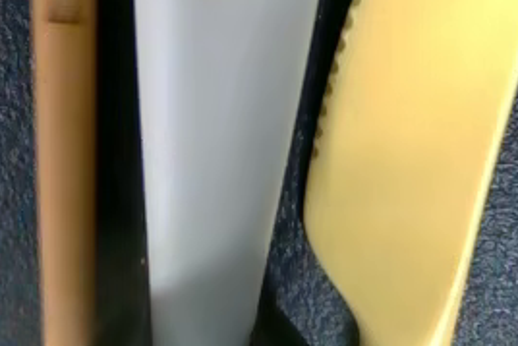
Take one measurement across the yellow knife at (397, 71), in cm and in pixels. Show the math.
True size ≈ 2.2 cm
Edge pixels: (336, 53), (510, 104)
Apparent size = √((510 − 336)² + (104 − 53)²) = 181 px
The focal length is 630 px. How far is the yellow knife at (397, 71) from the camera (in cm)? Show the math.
Distance from the camera = focal length × true size ÷ apparent size = 630 × 2.2 ÷ 181 = 7.7 cm
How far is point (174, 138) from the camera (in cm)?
7.9
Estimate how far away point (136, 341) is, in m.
0.080
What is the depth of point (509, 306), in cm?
9.2
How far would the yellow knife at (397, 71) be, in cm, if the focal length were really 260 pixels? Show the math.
Distance from the camera = focal length × true size ÷ apparent size = 260 × 2.2 ÷ 181 = 3.2 cm
